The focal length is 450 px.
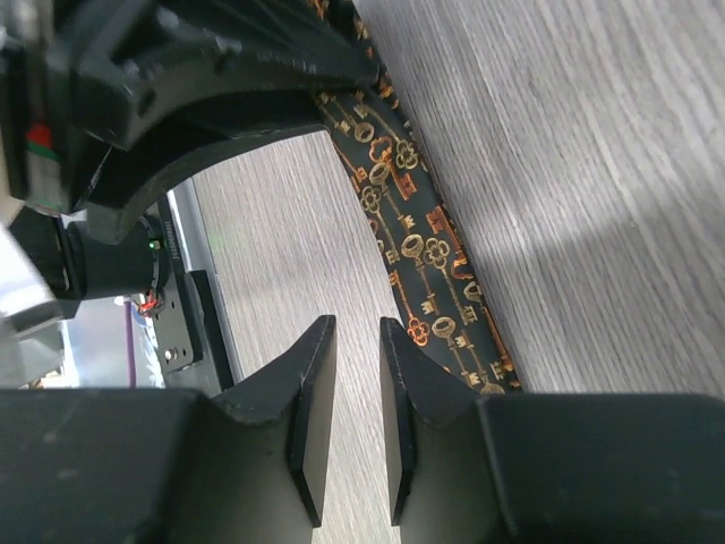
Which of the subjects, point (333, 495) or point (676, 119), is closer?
point (676, 119)

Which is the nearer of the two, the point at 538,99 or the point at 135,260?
the point at 538,99

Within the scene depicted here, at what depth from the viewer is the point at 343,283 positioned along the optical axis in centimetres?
22.5

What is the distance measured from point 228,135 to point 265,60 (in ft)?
0.113

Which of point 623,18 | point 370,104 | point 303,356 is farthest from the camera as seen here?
point 370,104

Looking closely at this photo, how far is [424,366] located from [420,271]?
84 millimetres

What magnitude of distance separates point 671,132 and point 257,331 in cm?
24.1

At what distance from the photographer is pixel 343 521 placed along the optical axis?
0.809 feet

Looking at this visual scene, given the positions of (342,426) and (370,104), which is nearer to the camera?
(370,104)

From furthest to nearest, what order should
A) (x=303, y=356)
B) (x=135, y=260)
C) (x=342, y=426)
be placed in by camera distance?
1. (x=135, y=260)
2. (x=342, y=426)
3. (x=303, y=356)

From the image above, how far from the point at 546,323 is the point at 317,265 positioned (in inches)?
4.90

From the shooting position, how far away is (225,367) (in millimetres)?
326

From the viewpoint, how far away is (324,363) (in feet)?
0.347

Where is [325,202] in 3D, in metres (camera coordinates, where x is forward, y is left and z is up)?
(0.229, 0.020, 0.036)

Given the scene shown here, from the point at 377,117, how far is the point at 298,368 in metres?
0.121

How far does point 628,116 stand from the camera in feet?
0.424

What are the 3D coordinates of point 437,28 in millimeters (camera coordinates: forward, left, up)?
(171, -29, 94)

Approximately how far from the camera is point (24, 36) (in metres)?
0.096

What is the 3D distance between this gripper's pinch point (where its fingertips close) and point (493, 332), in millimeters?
53

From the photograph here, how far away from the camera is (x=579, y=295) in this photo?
145mm

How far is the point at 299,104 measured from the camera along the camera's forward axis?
7.40 inches

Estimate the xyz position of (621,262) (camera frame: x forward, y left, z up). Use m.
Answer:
(0.135, -0.079, 0.003)

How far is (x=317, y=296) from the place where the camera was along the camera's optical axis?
0.241 m

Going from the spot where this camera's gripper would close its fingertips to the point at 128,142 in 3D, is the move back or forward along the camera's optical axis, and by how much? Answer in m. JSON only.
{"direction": "back", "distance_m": 0.038}

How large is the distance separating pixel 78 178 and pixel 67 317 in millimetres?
240

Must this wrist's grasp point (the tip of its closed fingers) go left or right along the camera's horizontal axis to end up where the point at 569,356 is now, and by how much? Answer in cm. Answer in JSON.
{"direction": "right", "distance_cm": 7.2}

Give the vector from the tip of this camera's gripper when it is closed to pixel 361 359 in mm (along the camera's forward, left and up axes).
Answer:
(72, -2, -26)
